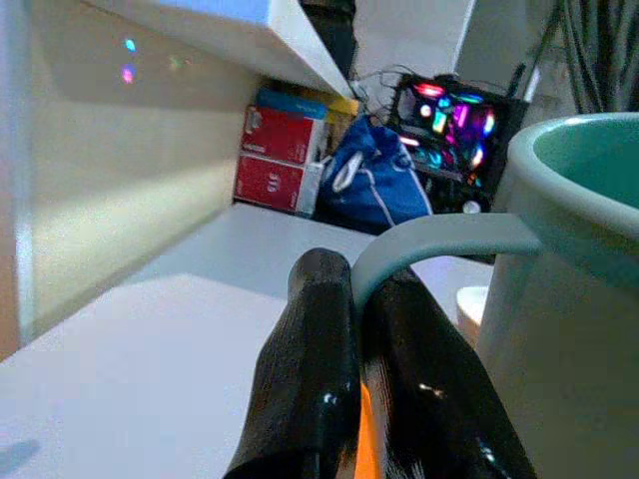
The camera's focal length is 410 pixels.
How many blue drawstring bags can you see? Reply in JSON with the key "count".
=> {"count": 1}
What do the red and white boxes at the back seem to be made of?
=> They seem to be made of cardboard.
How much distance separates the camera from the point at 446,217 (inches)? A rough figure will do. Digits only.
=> 3
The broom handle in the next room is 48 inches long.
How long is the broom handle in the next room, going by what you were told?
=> The broom handle is 48 inches long.
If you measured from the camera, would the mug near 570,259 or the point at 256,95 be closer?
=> mug near 570,259
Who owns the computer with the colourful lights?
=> Can't tell from the photo.
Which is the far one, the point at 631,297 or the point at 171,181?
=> point at 171,181
